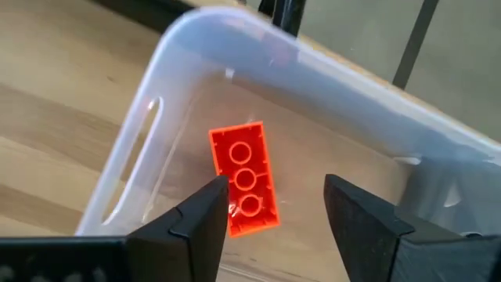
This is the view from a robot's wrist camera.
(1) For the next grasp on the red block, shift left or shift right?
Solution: left
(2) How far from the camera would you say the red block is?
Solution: 15.2 cm
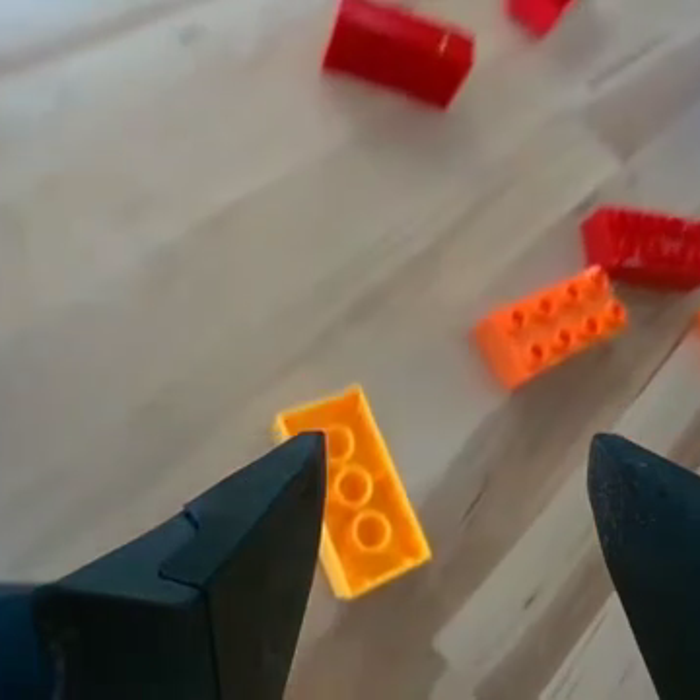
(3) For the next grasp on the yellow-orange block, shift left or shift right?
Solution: left
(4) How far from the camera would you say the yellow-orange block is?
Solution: 21.9 cm
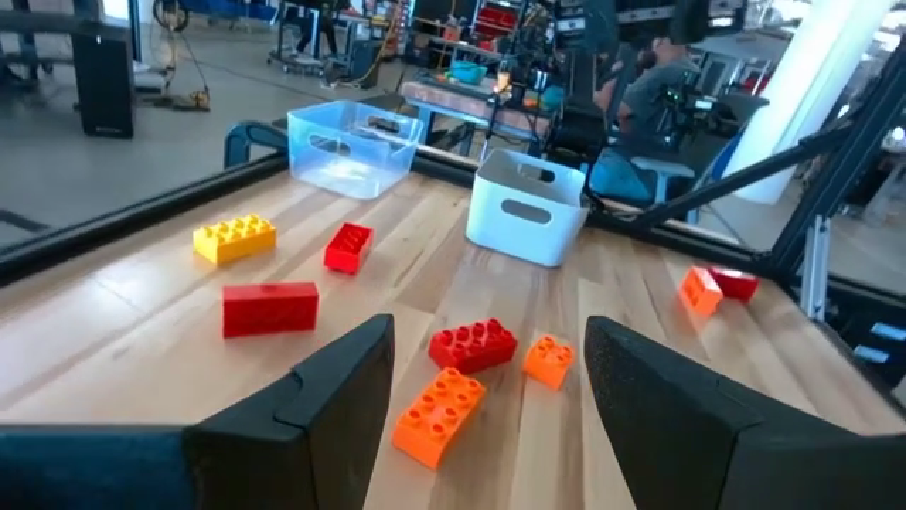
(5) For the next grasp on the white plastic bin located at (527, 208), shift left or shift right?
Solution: right
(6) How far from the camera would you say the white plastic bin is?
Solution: 53.3 cm
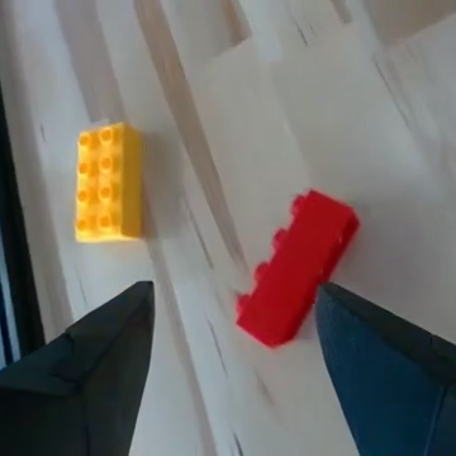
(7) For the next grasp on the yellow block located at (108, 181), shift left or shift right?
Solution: left
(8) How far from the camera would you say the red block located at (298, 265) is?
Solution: 16.0 cm
